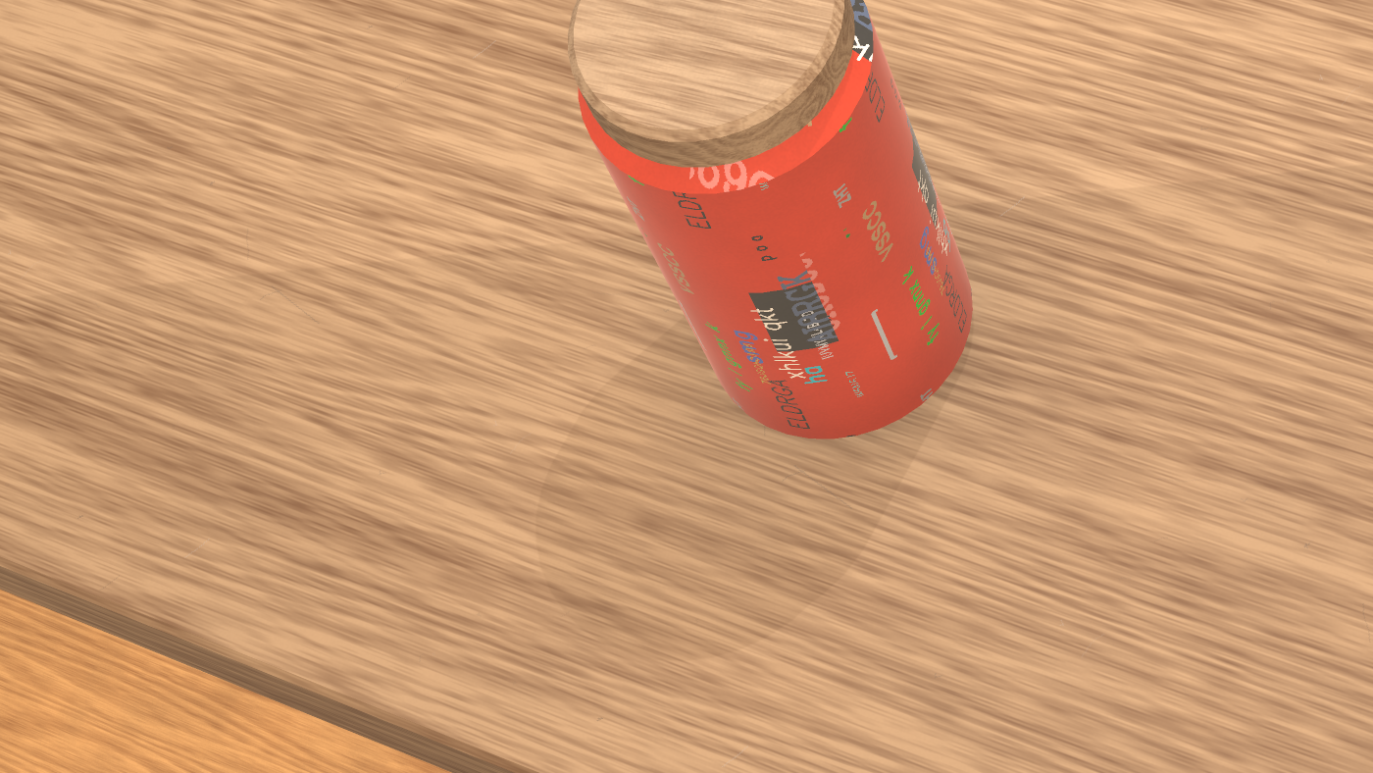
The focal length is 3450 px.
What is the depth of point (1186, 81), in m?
0.927
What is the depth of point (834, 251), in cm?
82.2
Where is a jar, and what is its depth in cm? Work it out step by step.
Location: (780, 201)
Edge pixels: (647, 244), (917, 143)
Size in pixels = √((917 − 647)² + (244 − 143)²) = 288 px
Actual size ≈ 7.0 cm
Distance = focal length × actual size / size in pixels = 3450 × 7.0 / 288 = 83.9 cm
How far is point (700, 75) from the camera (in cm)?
78.4
